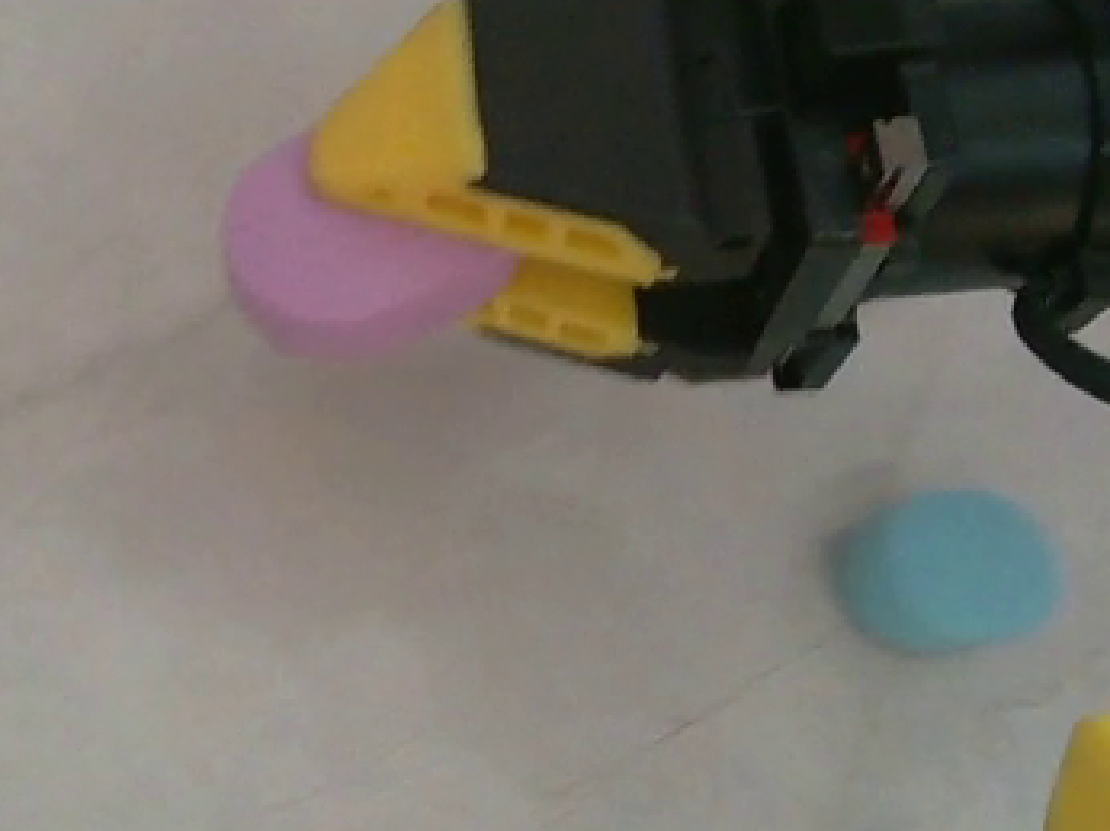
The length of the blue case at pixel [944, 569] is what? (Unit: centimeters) 6.3 centimeters.
